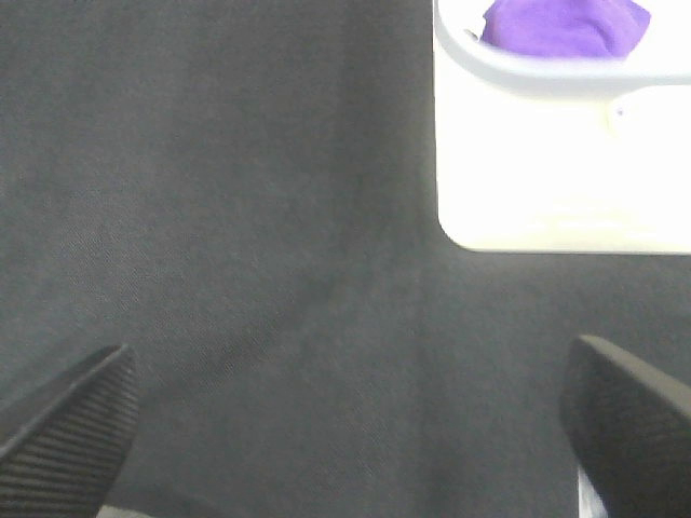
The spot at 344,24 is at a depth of 54.1 centimetres.
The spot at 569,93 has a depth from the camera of 23.1 centimetres.
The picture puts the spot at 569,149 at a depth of 27.1 centimetres.
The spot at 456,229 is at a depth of 38.4 centimetres.
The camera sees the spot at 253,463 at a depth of 34.7 centimetres.
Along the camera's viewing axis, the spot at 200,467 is 34.8 centimetres out.
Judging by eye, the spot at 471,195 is 32.9 centimetres from the camera.
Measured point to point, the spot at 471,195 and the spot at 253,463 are 21.8 centimetres apart.
